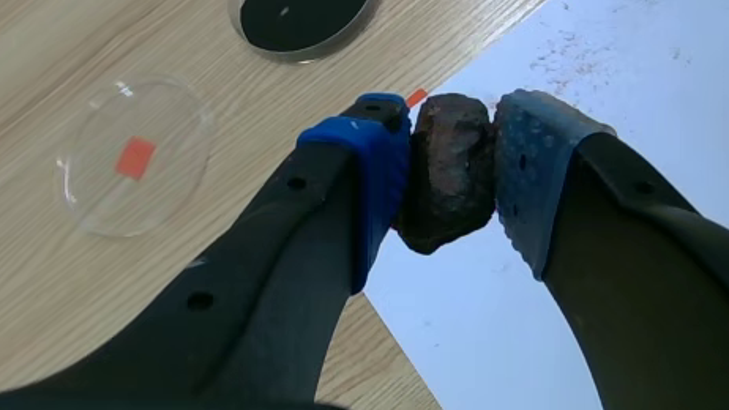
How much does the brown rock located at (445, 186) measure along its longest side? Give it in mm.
37 millimetres

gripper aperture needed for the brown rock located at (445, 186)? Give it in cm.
2.0 centimetres

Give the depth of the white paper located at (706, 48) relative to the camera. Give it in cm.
27.5 centimetres

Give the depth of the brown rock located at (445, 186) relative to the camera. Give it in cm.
14.3 centimetres

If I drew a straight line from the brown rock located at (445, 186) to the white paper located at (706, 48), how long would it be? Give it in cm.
19.0 centimetres

